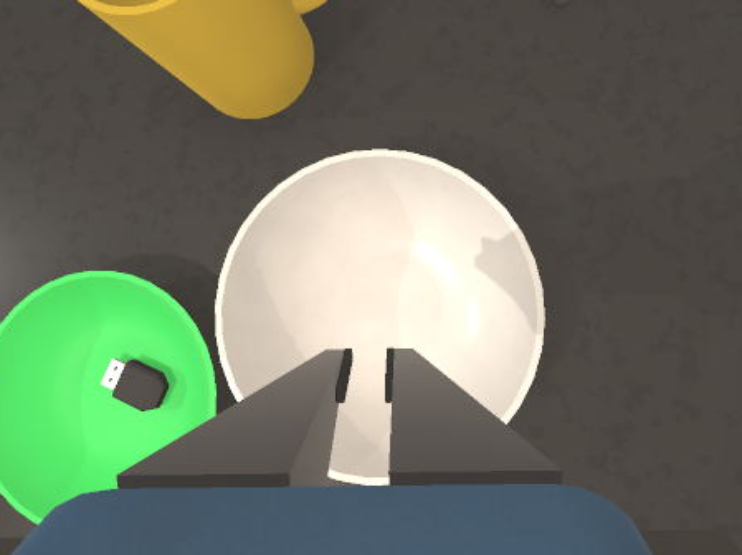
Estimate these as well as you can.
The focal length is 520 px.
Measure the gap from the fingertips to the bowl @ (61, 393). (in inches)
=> About 8.2 inches.
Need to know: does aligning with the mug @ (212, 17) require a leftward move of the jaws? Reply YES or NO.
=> YES.
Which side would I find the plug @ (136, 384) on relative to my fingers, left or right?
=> Left.
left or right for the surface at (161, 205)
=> Left.
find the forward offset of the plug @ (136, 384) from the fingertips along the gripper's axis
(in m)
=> About 0.090 meters.
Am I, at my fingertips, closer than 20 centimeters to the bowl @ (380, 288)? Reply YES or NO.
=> YES.
